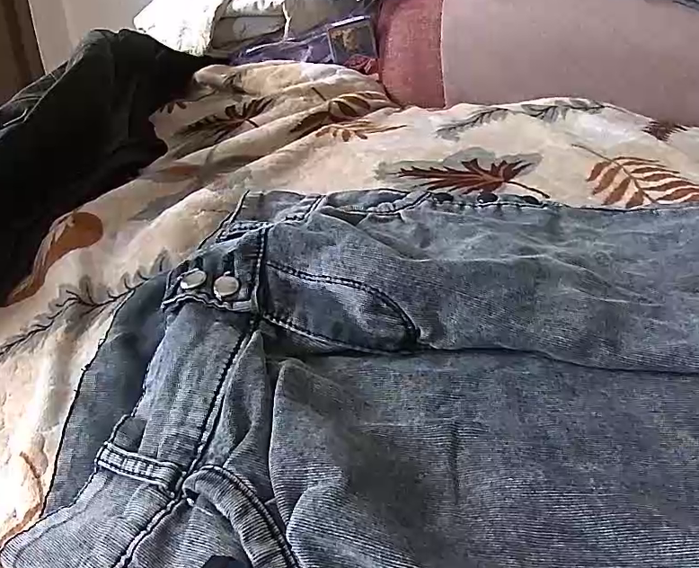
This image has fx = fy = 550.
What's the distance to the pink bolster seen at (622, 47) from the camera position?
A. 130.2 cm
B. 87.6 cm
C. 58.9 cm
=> C
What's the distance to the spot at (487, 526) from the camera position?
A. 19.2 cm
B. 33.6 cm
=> A
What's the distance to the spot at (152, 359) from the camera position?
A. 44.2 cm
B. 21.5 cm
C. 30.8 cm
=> C
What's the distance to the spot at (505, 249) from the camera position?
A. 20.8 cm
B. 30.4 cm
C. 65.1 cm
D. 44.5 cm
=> B
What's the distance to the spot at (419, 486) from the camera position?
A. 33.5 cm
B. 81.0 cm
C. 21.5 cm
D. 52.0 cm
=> C
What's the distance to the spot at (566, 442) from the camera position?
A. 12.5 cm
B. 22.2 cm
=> B
